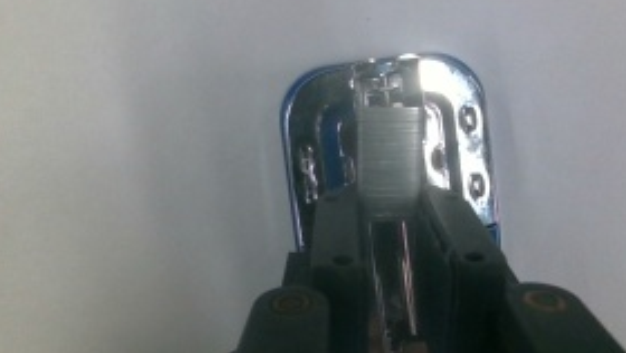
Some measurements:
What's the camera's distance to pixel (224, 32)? Somewhere near 14.7 cm.
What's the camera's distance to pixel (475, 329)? Somewhere near 7.2 cm.
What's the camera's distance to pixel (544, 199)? Somewhere near 13.7 cm.
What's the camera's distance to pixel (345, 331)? Somewhere near 7.3 cm.
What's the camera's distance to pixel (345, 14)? Somewhere near 14.3 cm.
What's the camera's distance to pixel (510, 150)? Somewhere near 13.8 cm.
